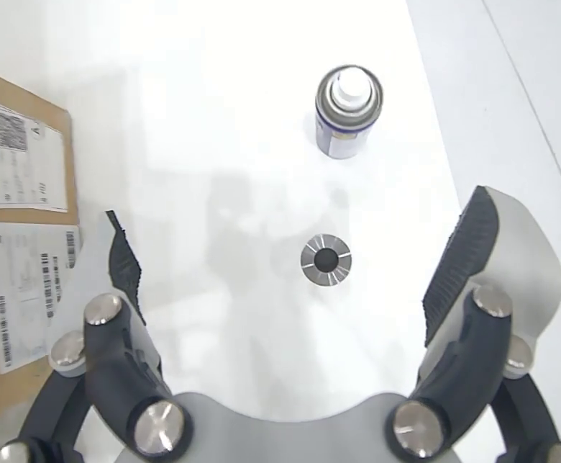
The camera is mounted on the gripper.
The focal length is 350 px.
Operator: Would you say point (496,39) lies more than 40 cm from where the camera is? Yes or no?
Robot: yes
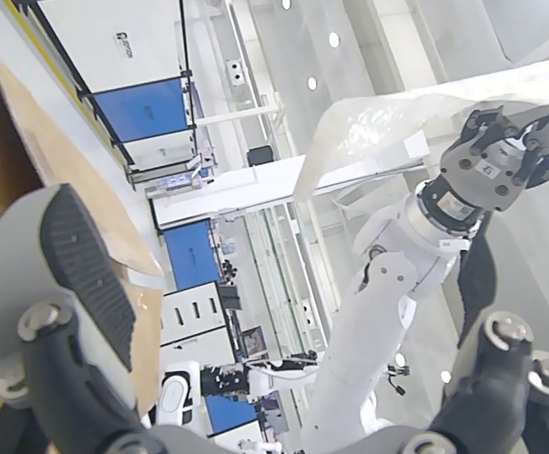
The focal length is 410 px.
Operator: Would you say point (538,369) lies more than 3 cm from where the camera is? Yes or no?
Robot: yes
